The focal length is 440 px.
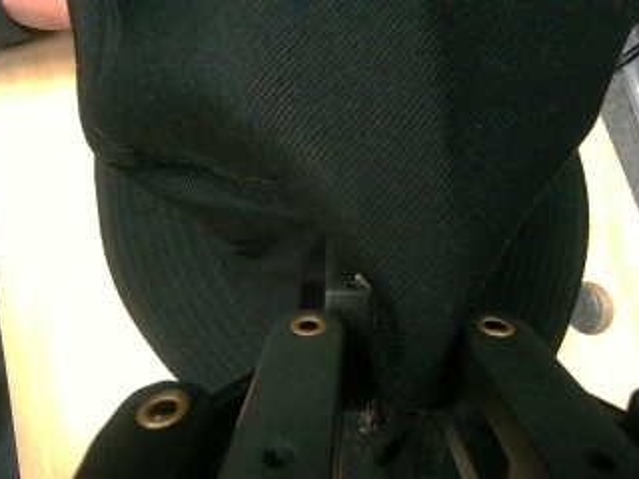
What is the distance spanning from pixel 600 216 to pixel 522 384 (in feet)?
1.376

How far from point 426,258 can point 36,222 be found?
1.408 feet

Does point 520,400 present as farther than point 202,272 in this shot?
No

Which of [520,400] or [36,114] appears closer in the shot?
[520,400]

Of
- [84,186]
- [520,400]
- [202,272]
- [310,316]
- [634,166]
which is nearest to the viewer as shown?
[520,400]

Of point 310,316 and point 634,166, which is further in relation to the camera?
point 634,166

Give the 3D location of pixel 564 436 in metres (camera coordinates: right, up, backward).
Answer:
(0.030, -0.024, -0.053)

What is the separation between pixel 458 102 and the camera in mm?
74

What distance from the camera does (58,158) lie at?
1.362 feet

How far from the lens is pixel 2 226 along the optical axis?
403mm

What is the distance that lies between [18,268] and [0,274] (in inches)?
0.62

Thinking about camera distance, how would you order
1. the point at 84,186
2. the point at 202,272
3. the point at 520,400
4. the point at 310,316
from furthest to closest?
the point at 84,186
the point at 202,272
the point at 310,316
the point at 520,400

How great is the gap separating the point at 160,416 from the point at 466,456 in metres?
0.050

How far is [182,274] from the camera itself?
14.3 cm

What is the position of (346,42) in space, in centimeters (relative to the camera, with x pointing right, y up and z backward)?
(0.5, 3.3, -7.3)

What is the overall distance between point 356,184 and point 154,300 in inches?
3.65

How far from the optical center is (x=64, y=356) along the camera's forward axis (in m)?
0.381

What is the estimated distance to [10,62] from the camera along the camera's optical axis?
43.3 centimetres

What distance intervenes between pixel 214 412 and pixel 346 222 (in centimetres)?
3.7

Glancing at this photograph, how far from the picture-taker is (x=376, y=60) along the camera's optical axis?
73mm

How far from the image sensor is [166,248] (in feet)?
0.477

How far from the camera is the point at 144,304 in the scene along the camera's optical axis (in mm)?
141

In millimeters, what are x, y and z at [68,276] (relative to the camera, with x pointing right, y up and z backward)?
(-225, -33, -394)
